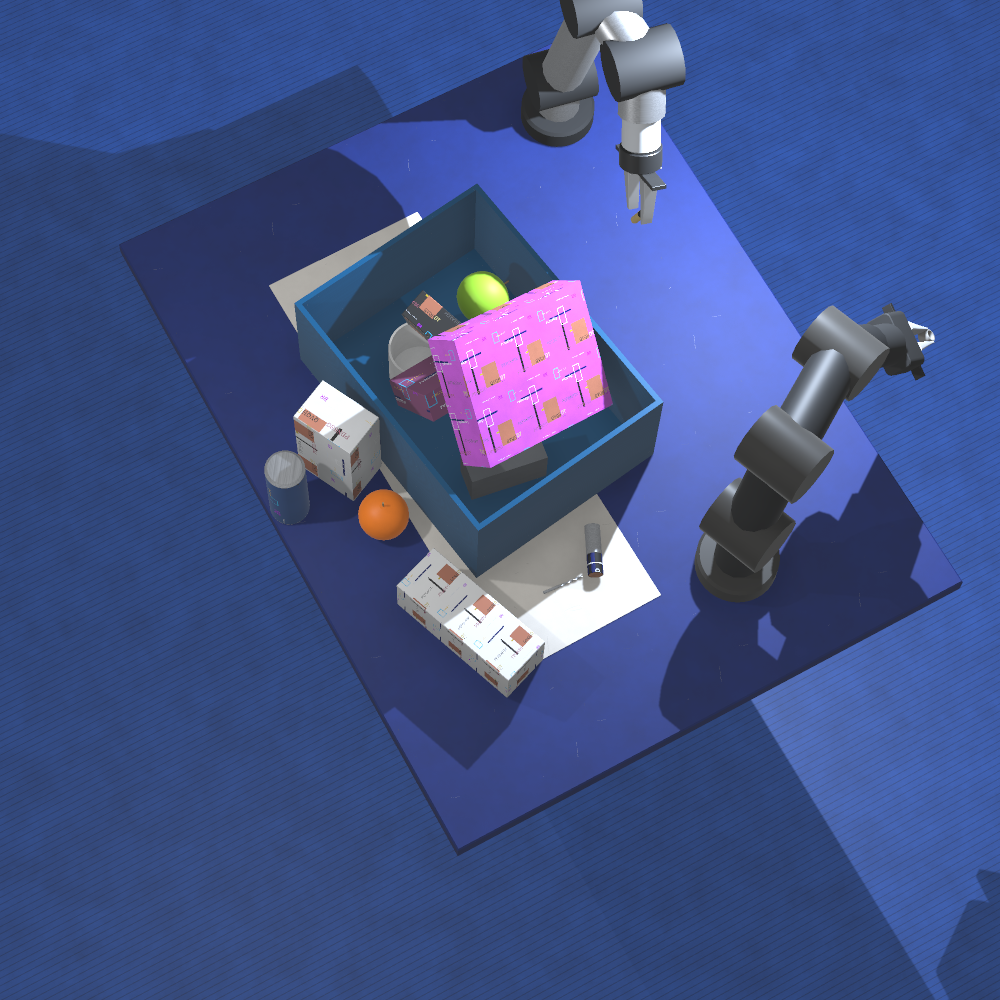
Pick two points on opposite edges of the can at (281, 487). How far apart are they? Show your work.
True size ≈ 5.2 cm
Edges: (267, 490), (306, 484)
Apparent size = √((306 − 267)² + (490 − 484)²) = 39 px
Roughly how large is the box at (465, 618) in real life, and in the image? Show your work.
True size ≈ 20.2 cm
Edges: (410, 571), (529, 672)
Apparent size = √((529 − 410)² + (672 − 571)²) = 156 px
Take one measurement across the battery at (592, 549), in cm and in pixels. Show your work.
True size ≈ 7.4 cm
Edges: (591, 523), (595, 577)
Apparent size = √((595 − 591)² + (577 − 523)²) = 54 px
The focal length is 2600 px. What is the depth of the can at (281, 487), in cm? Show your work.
Distance = focal length × true size / apparent size = 2600 × 5.2 / 39 = 346.7 cm
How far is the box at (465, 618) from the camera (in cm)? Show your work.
Distance = focal length × true size / apparent size = 2600 × 20.2 / 156 = 336.7 cm
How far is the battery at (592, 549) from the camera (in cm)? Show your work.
Distance = focal length × true size / apparent size = 2600 × 7.4 / 54 = 356.3 cm
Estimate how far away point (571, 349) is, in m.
3.371
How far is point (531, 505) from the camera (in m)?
3.350
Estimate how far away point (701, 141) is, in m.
4.769
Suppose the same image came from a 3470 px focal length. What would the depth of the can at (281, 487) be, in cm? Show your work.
Distance = focal length × true size / apparent size = 3470 × 5.2 / 39 = 462.7 cm
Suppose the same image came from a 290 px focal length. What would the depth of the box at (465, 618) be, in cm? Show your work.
Distance = focal length × true size / apparent size = 290 × 20.2 / 156 = 37.6 cm
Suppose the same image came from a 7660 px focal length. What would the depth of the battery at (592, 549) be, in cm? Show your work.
Distance = focal length × true size / apparent size = 7660 × 7.4 / 54 = 1049.7 cm
